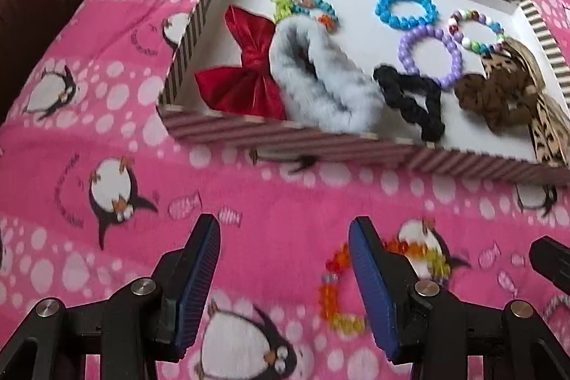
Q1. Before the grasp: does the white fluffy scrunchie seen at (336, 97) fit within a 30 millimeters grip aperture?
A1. No.

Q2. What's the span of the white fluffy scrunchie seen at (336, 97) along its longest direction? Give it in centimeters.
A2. About 7 centimeters.

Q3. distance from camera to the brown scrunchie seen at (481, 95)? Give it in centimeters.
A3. It's roughly 21 centimeters from the lens.

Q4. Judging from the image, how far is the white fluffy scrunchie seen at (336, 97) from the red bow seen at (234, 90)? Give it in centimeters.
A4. About 6 centimeters.

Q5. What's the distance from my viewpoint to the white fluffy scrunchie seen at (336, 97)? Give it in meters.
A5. About 0.18 meters.

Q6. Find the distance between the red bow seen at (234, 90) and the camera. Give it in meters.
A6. 0.21 meters.

